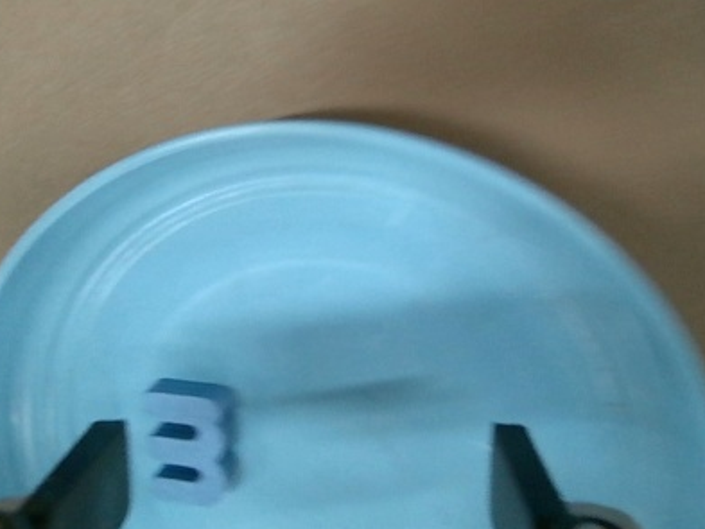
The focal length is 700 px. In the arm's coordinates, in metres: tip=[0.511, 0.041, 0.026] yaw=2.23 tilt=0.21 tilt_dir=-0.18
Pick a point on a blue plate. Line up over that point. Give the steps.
Blue plate: at (347, 219)
Spot straight below the gripper: (331, 405)
Gap right in the image ≈ 0.007 m
Gap up in the image ≈ 0.054 m
Image right, in the arm's axes = (cos(yaw), sin(yaw)) = (cos(2.23), sin(2.23)) = (-0.612, 0.790)
Image up, in the arm's axes = (-sin(yaw), cos(yaw)) = (-0.790, -0.612)
Move = gap right × image right + gap up × image up = 0.007 × (-0.612, 0.790) + 0.054 × (-0.790, -0.612) = (-0.047, -0.028) m
Target = tip + move = (0.511, 0.041) + (-0.047, -0.028) = (0.464, 0.013) m
Distance to move = √((-0.047)² + (-0.028)²) = 0.055 m
Lined up to begin with (within 0.02 m)? 0.055 ≥ 0.02, so no
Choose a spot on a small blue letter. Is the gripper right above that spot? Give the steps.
Small blue letter: at (189, 440)
Spot straight below the gripper: (331, 405)
Gap right in the image ≈ -0.039 m
Gap up in the image ≈ -0.010 m
Image right, in the arm's axes = (cos(yaw), sin(yaw)) = (cos(2.23), sin(2.23)) = (-0.612, 0.790)
Image up, in the arm's axes = (-sin(yaw), cos(yaw)) = (-0.790, -0.612)
Move = gap right × image right + gap up × image up = -0.039 × (-0.612, 0.790) + (-0.010) × (-0.790, -0.612) = (0.032, -0.025) m
Target = tip + move = (0.511, 0.041) + (0.032, -0.025) = (0.543, 0.016) m
Distance to move = √(0.032² + (-0.025)²) = 0.041 m
Lined up (within 0.02 m)? 0.041 ≥ 0.02, so no
